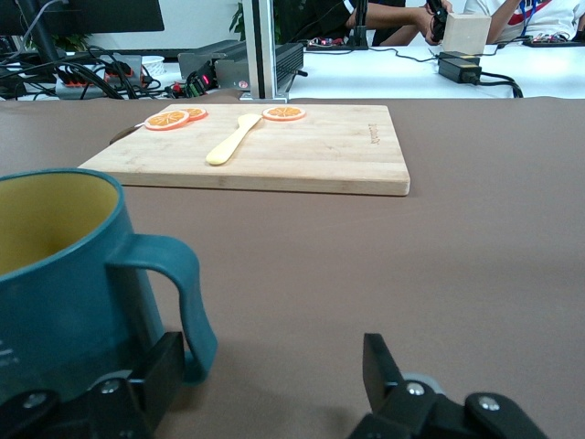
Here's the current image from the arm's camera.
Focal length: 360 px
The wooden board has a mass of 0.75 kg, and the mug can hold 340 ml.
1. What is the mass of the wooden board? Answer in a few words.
0.75 kg
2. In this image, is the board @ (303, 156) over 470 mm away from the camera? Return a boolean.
False
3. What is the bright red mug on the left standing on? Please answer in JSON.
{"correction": "the mug is teal on the outside and yellow inside, not red", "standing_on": "a brownish-grey tabletop"}
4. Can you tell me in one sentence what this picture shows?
A teal mug sits on a brownish-grey table near a wooden board holding orange slices and a pale wooden utensil, with black gripper fingers in front and people and electronics in the background.
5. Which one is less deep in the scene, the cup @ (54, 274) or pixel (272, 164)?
cup @ (54, 274)
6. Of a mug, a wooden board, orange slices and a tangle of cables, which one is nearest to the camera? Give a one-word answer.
Mug
